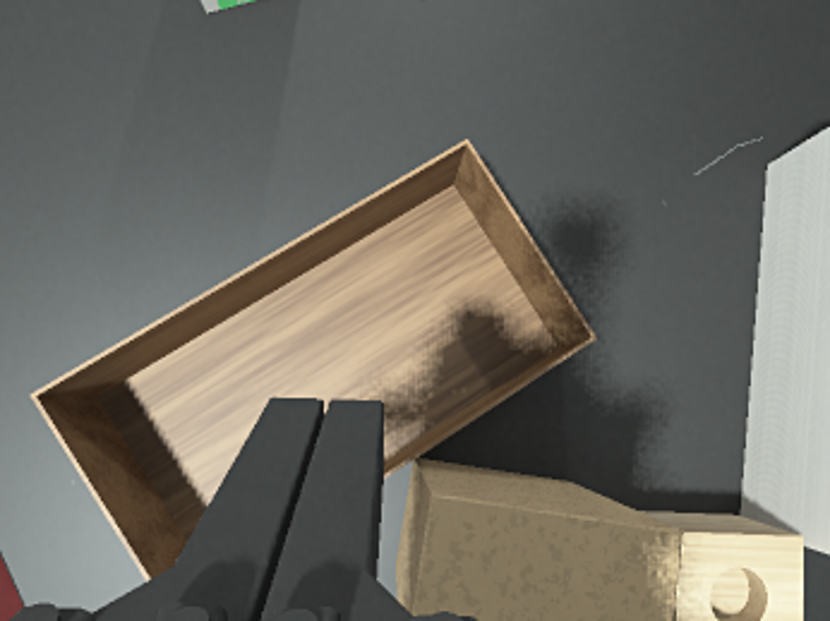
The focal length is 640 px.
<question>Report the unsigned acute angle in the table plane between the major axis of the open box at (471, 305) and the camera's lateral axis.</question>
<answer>32°</answer>
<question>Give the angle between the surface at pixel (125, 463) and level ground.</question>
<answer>89°</answer>
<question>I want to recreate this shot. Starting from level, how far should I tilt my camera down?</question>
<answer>82°</answer>
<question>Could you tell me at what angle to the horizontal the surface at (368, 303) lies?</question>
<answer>0°</answer>
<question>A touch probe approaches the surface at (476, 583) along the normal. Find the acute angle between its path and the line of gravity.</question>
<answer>0°</answer>
